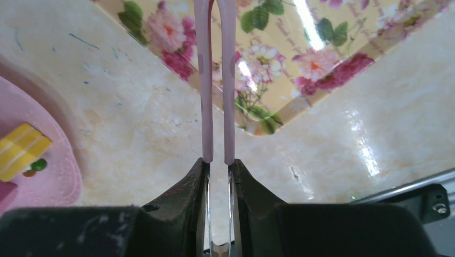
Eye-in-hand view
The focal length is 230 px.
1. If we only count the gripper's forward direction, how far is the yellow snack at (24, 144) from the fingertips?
Approx. 2.2 inches.
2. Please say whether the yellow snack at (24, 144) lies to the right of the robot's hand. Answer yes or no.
no
